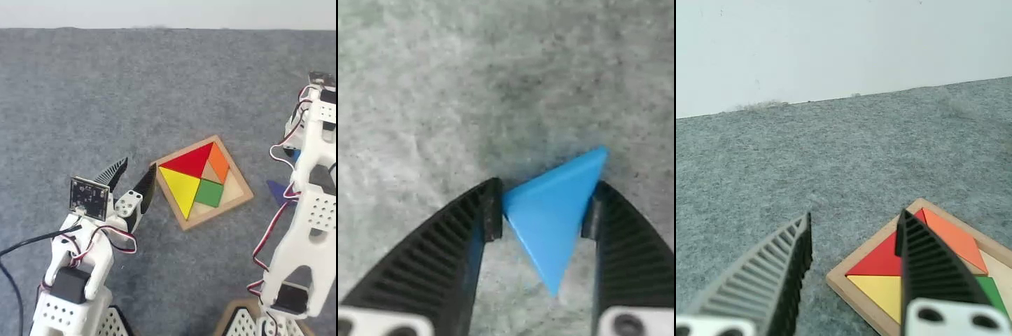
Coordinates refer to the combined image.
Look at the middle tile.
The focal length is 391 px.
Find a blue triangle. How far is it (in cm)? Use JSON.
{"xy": [557, 199], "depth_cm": 11.5}
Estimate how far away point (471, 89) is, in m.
0.11
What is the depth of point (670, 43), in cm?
9.9
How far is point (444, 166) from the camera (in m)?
0.12
